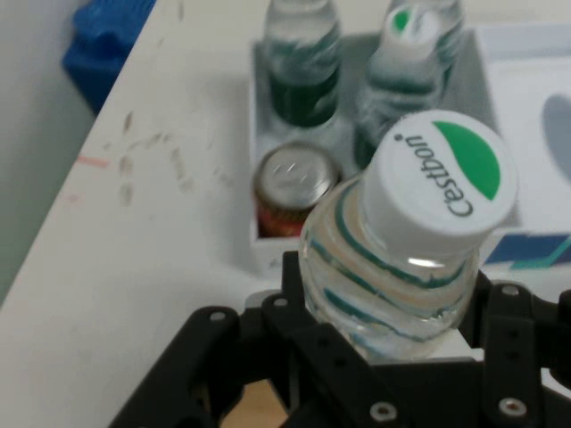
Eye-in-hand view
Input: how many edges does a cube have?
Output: twelve edges
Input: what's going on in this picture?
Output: a black gripper is holding a clear bottle with a white and green cap, with more bottles and a can in a box behind it.
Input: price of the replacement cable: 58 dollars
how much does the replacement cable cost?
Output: the replacement cable costs 58 dollars.
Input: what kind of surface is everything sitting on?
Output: a white, scuffed tabletop
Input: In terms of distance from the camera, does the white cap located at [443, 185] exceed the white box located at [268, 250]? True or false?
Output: false
